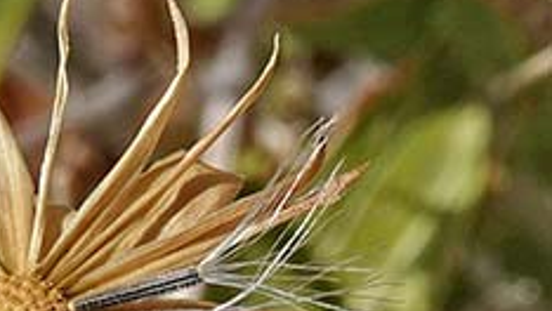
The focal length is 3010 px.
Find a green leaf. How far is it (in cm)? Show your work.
Position in the image: (414, 203)
Opposite edges: (357, 302), (468, 104)
Span in pixels = sqrt((468 - 357)**2 + (302 - 104)**2) = 227 px
Real span ~ 1.1 cm
Depth = focal length * real span / span in pixels = 3010 * 1.1 / 227 = 14.6 cm
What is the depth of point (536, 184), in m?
0.16
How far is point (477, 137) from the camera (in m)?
0.15
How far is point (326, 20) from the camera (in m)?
0.16
